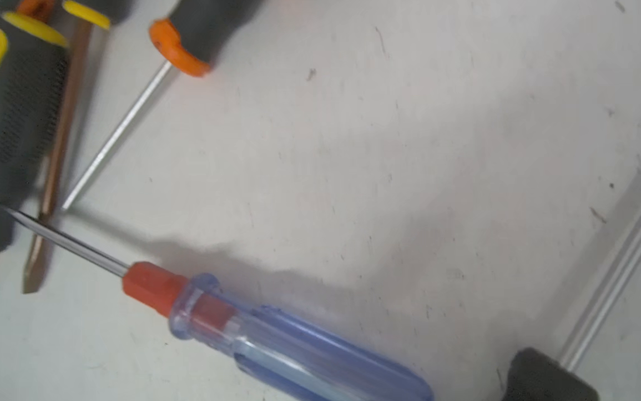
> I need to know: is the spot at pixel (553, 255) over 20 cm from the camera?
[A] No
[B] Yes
A
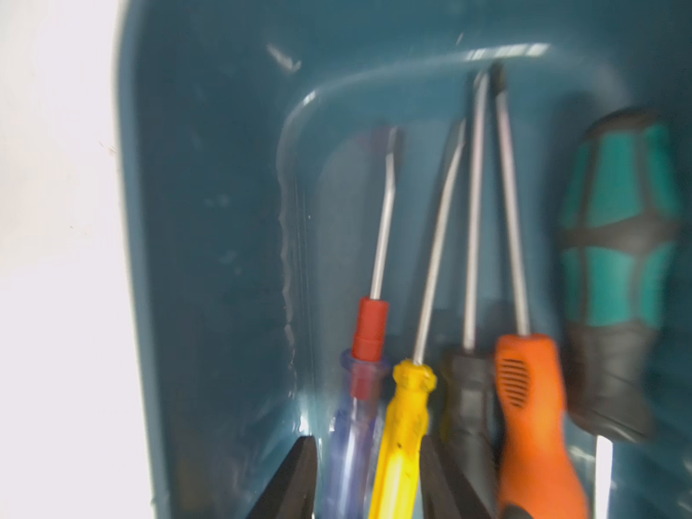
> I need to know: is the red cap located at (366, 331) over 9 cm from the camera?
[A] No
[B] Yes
B
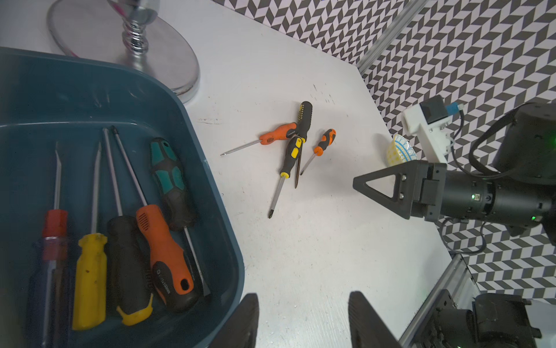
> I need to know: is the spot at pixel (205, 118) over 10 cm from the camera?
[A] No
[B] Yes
B
